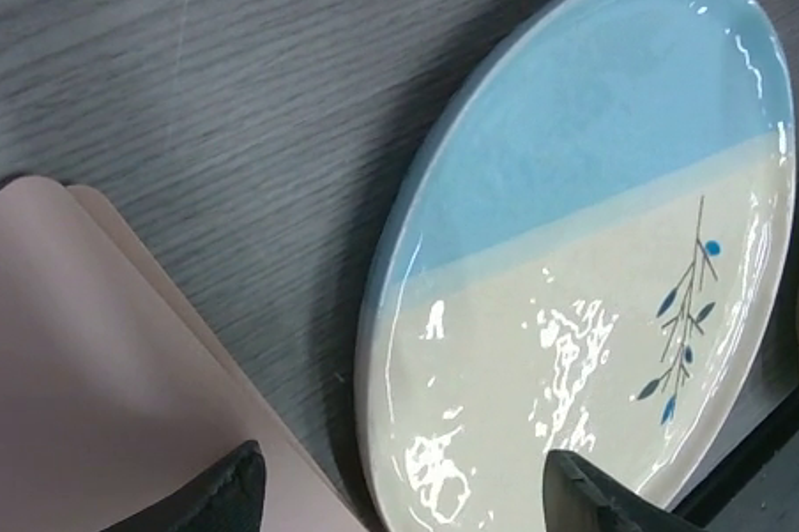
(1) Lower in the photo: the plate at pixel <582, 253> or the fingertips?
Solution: the fingertips
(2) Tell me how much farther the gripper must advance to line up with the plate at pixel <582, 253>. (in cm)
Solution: 8.0 centimeters
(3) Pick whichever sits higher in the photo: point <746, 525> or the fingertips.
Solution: the fingertips
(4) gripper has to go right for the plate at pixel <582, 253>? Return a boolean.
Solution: true
